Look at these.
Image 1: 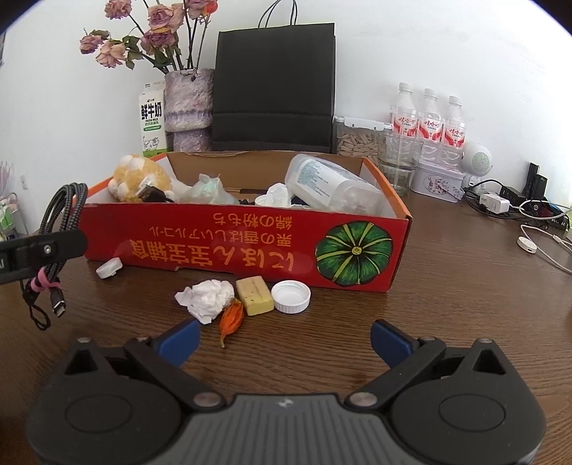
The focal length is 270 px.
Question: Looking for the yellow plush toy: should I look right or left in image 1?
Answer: Left

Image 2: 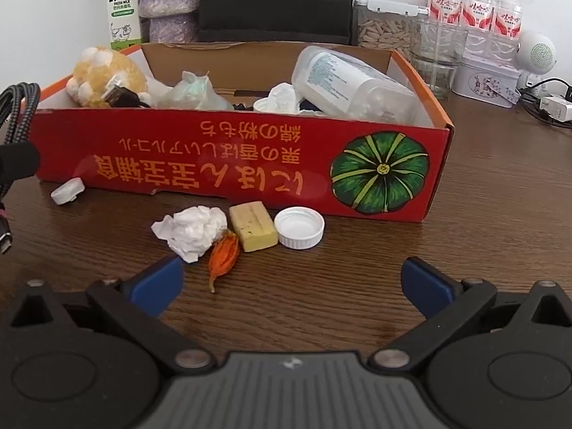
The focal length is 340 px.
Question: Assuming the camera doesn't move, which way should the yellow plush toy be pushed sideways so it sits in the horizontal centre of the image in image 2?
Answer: Right

